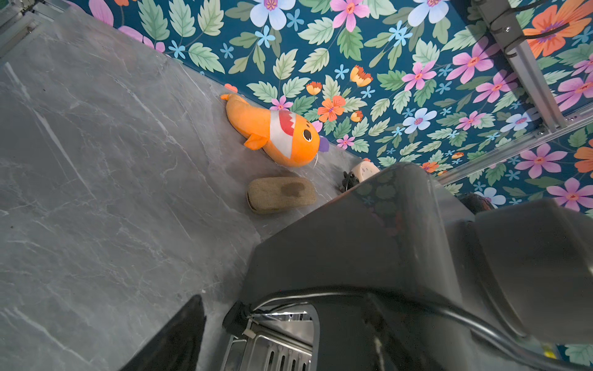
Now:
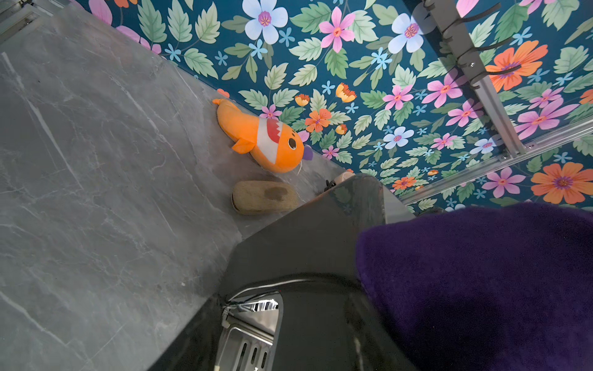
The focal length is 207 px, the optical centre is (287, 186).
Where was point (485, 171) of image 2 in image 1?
[518, 150]
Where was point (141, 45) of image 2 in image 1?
[144, 45]
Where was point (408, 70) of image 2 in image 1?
[430, 43]
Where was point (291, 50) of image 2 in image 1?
[300, 34]
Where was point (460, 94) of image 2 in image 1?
[490, 65]
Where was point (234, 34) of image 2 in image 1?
[239, 23]
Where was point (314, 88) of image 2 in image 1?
[326, 74]
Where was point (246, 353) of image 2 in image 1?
[274, 362]
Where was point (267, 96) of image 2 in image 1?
[277, 87]
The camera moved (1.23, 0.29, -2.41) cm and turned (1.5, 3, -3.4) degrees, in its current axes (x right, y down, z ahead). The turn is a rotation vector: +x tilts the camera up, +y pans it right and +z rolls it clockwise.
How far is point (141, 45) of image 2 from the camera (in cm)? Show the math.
Same point in image 1: (144, 45)
Lens distortion: small, but non-square pixels can throw off triangulation
Depth ≈ 42.8 cm
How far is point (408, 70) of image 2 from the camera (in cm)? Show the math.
Same point in image 1: (430, 43)
Lens distortion: small, but non-square pixels can throw off triangulation
Depth ≈ 48.9 cm
